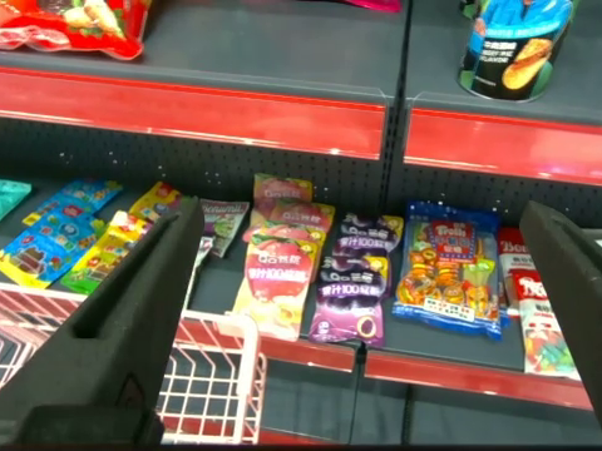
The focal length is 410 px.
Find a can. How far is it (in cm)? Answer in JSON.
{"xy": [519, 29], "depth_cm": 25.8}
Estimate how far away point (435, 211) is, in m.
0.729
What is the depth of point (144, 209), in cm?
76.2
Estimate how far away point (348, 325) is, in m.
0.613
